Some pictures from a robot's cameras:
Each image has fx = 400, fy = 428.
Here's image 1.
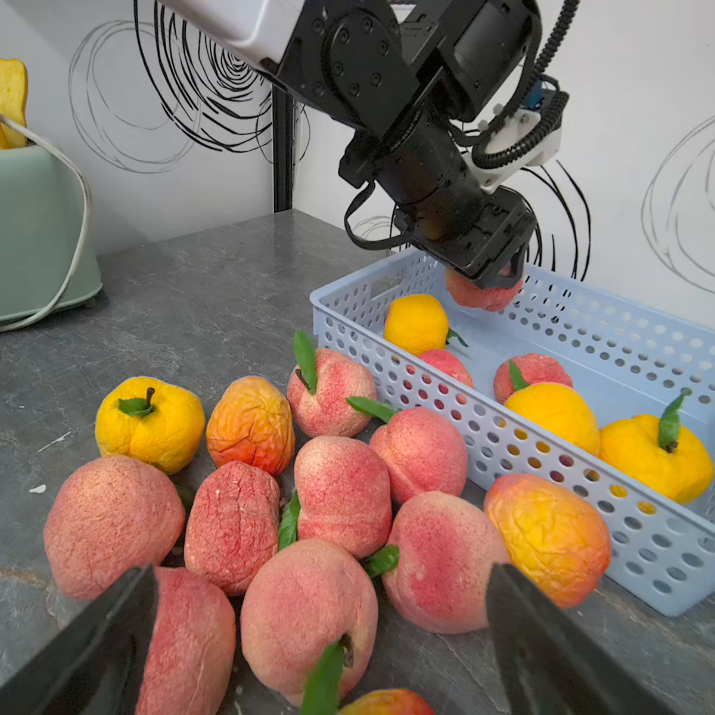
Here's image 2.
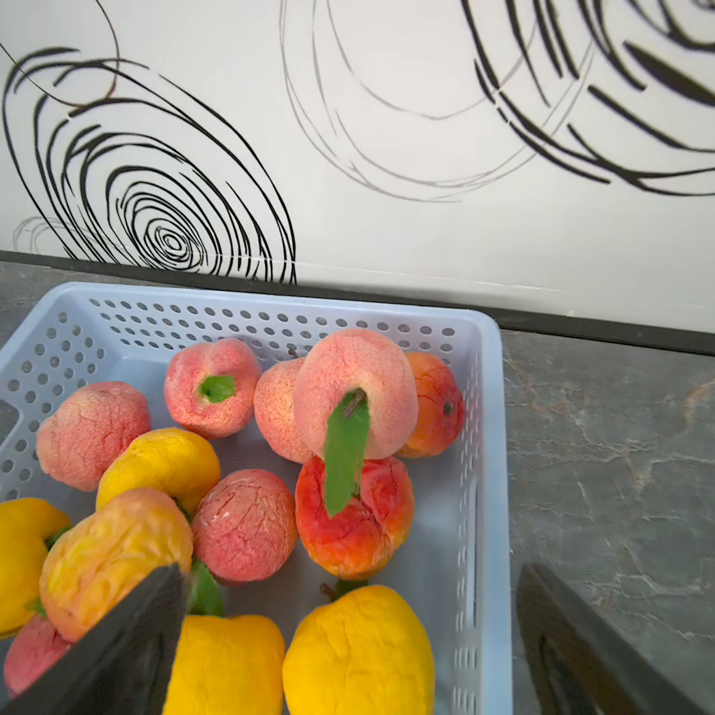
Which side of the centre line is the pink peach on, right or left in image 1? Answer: left
